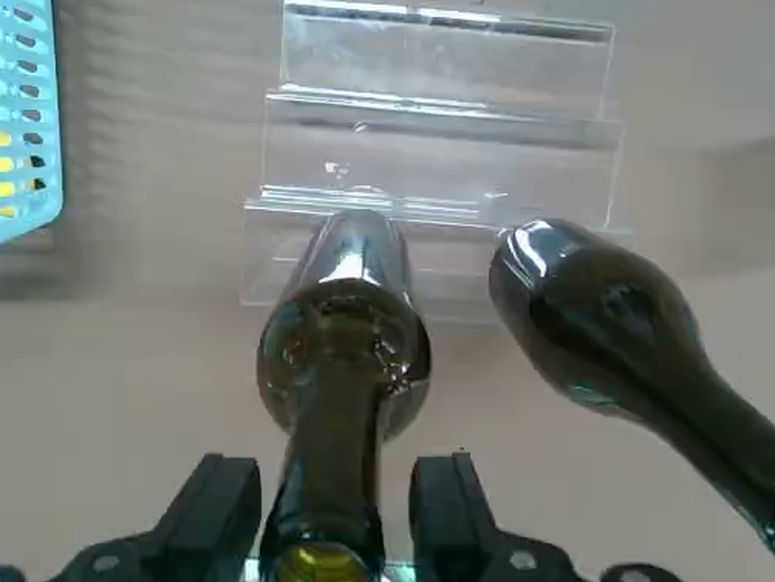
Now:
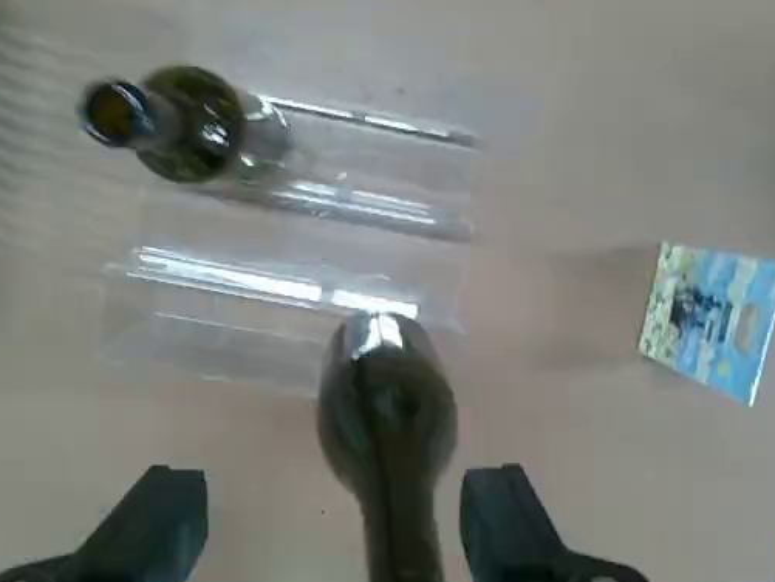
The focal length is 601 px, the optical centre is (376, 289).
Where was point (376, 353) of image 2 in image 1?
[585, 257]
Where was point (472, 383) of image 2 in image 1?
hidden
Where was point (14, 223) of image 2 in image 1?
[122, 178]
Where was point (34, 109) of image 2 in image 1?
[129, 52]
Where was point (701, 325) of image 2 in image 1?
out of view
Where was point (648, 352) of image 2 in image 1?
out of view
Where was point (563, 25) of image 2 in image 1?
out of view
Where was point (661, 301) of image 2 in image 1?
out of view
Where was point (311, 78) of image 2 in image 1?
out of view
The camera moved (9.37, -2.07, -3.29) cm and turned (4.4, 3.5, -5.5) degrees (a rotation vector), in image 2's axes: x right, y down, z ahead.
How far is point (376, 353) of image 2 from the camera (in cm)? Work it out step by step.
Match in image 1: (585, 257)
Lens distortion: small
With the camera's turn undone = (585, 257) rotated by (-4.4, -3.5, 5.5) degrees = (545, 321)
Parallax in x = 545 - 376 = 169 px
Pixels from centre = 545 - 376 = 169 px
Depth = (focal length × move right - pixels from centre × move ahead) / parallax = (601 × 9.37 - 169 × (-3.29)) / 169 = (5631.37 - (-556.01)) / 169 = 6187.38 / 169 = 36.6 cm
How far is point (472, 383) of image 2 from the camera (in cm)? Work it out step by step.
Match in image 1: hidden, so can't triangulate
Estimated depth ≈ 64.0 cm
